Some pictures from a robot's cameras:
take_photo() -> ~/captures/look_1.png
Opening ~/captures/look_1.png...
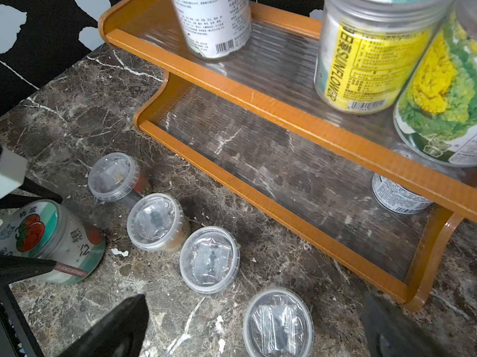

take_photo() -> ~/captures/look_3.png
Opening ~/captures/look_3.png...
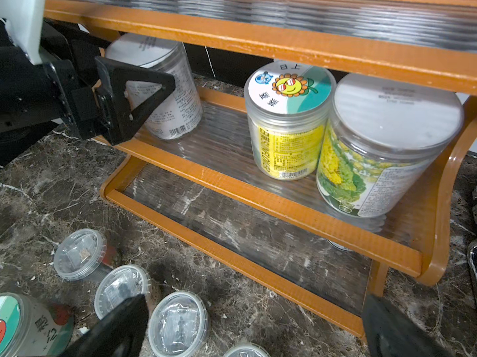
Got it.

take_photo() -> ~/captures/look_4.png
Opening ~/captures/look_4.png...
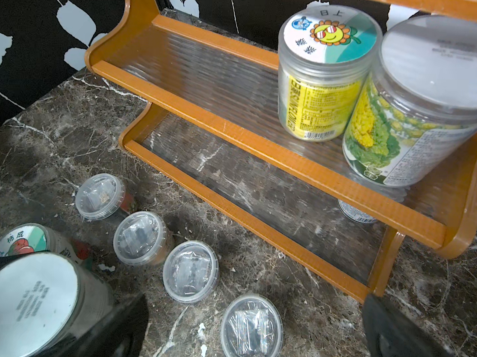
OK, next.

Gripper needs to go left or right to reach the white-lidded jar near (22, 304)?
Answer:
left
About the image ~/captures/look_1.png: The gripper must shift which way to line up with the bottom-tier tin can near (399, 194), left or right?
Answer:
right
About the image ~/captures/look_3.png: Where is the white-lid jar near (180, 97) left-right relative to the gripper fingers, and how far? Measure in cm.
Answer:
left: 9.1 cm
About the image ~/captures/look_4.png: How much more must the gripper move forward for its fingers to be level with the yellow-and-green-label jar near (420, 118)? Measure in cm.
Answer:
approx. 8.1 cm
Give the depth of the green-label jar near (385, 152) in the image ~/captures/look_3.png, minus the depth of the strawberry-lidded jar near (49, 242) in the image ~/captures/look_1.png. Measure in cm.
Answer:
-11.6 cm
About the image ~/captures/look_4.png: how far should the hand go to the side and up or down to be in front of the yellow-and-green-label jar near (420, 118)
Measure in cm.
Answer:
right: 10.5 cm / up: 5.6 cm
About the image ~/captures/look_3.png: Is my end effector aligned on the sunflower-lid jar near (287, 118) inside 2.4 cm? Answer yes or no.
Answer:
no
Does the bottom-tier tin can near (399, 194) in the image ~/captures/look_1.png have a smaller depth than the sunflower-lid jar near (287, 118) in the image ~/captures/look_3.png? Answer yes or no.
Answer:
no
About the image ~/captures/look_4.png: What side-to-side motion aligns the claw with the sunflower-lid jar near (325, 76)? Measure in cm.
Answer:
right: 5.5 cm
